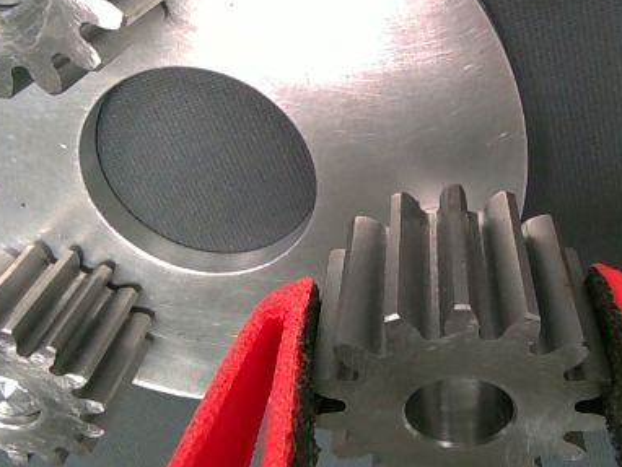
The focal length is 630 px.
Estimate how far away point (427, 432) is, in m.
0.090
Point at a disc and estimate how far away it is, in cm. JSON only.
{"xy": [362, 82], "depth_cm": 11.9}
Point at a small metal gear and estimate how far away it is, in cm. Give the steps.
Location: (451, 366)
Edges: (320, 327), (601, 344)
Apparent span = sqrt((601 - 320)^2 + (344 - 327)^2) = 282 px
Real span: about 3.8 cm
Depth = focal length * real span / apparent span = 630 * 3.8 / 282 = 8.5 cm
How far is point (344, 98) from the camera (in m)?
0.121
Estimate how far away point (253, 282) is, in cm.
14.2
